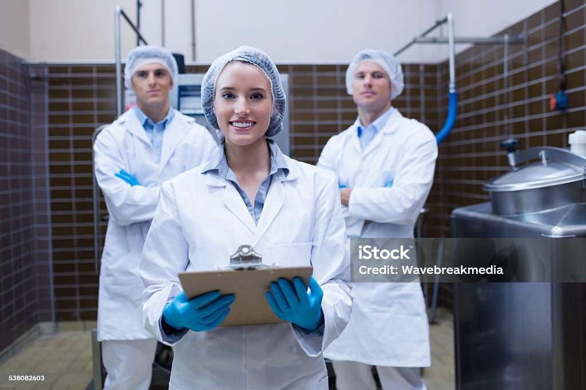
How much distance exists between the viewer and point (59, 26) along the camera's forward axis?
2.59 metres

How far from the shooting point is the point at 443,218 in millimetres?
3555

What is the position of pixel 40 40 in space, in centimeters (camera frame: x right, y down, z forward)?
(-127, -78, 264)

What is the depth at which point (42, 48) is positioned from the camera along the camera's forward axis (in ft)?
8.84

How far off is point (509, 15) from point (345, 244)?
224 cm

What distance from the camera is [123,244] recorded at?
1.96 m

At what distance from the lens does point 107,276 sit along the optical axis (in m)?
1.97

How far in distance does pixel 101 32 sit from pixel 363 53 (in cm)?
155

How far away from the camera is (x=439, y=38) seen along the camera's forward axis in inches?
107

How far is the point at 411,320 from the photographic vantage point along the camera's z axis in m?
1.86

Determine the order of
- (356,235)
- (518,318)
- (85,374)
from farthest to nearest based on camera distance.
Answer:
(85,374)
(356,235)
(518,318)

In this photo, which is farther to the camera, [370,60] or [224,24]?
[224,24]

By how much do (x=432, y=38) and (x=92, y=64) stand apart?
2.08 m

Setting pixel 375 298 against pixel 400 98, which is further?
pixel 400 98

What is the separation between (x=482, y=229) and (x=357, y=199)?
446mm

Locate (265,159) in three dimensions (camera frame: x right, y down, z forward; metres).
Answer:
(-0.06, -0.08, 1.22)

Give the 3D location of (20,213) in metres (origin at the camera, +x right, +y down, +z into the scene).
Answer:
(-1.54, 0.10, 2.97)

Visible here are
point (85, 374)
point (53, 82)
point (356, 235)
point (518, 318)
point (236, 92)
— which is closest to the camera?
point (236, 92)

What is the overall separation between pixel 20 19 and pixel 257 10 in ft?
3.67

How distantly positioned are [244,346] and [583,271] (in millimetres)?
1000

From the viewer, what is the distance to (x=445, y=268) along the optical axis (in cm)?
236

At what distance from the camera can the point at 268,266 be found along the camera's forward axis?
90 cm

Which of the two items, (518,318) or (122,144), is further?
(122,144)
